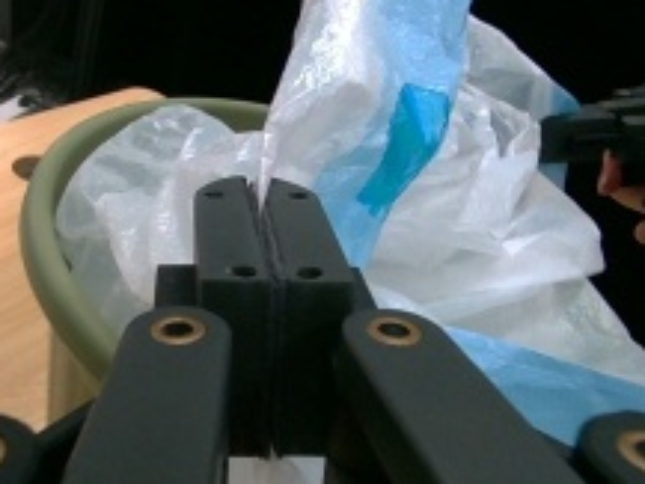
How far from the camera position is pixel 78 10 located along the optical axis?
1.653 metres

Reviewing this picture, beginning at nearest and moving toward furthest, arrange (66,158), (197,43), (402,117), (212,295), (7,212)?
(212,295) → (402,117) → (66,158) → (7,212) → (197,43)

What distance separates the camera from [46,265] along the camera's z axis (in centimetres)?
17.0

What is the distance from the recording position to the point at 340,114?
0.437 feet

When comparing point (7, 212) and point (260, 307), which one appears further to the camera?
point (7, 212)

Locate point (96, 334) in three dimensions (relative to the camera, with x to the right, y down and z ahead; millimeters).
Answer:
(-57, 23, 157)

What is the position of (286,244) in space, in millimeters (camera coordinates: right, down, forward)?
(-6, 0, 96)

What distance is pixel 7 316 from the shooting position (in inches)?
15.76

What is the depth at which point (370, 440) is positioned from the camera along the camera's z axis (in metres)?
0.070

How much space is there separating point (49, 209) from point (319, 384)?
5.36 inches

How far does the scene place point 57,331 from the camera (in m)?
0.161

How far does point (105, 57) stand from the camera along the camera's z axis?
5.361 ft

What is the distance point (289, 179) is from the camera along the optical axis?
0.131 m

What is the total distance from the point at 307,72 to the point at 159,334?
78 millimetres

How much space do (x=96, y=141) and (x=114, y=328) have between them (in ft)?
0.349

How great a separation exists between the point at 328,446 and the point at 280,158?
0.204ft

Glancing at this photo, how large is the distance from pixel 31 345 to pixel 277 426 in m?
0.352

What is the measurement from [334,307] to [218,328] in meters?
0.018

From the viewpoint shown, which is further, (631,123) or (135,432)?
(631,123)

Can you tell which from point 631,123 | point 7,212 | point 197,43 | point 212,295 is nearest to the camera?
point 212,295

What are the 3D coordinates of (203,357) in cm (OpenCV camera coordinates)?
(-1.3, 1.3, 7.0)

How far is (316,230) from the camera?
0.102 m

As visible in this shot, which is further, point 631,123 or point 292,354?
point 631,123
